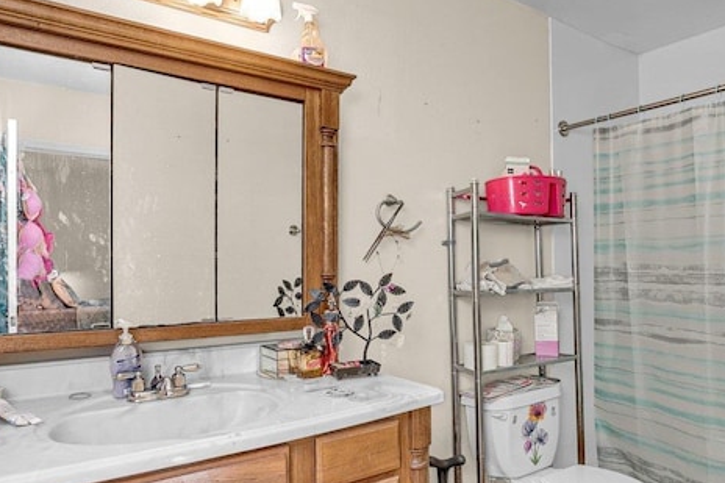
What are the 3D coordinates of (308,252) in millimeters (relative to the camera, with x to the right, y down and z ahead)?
(-182, 40, 1684)

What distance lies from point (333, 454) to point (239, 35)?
1.31 m

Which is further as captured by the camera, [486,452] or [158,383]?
[486,452]

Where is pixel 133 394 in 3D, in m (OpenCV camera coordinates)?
(-0.60, 0.40, 1.29)

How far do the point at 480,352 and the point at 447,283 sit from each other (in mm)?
336

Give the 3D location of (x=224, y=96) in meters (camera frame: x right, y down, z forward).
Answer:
(-0.43, -0.44, 1.58)

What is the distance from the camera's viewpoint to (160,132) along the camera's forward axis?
4.82 ft

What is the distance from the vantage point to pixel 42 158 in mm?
1293

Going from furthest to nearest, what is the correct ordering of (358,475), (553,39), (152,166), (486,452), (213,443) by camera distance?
(553,39)
(486,452)
(152,166)
(358,475)
(213,443)

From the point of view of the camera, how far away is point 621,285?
237cm

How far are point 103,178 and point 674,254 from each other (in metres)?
2.22

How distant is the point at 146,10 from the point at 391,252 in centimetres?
113

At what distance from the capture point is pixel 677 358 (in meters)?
2.16

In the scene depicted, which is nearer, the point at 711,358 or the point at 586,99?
the point at 711,358

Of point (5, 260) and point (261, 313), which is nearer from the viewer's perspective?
point (5, 260)

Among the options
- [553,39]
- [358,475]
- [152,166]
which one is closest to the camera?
[358,475]

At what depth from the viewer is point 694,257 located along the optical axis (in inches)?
83.9

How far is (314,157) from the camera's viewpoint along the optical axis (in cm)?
171

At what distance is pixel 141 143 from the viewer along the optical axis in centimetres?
144

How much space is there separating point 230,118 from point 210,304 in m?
0.58

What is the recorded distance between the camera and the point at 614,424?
2.36m

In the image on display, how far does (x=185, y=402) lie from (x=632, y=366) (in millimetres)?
1987

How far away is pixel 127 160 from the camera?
141cm
